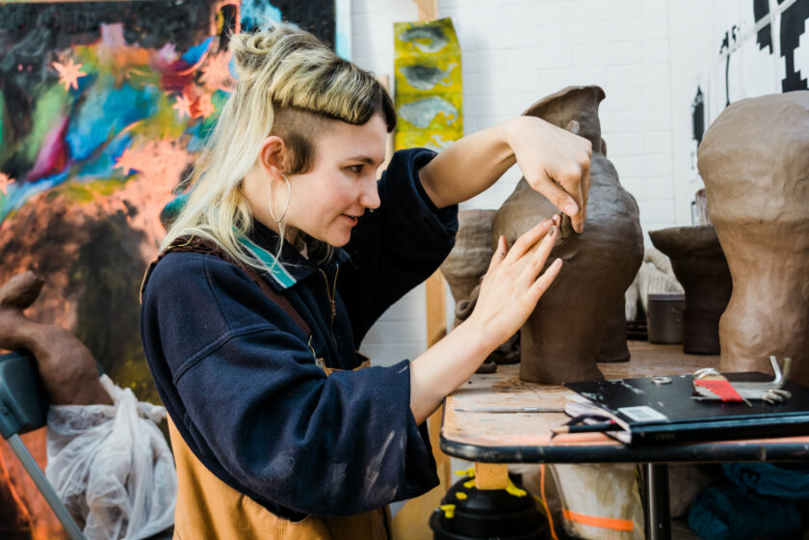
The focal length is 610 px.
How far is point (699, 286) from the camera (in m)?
1.468
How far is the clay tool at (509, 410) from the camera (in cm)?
87.5
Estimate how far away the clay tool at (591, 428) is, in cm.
72.2
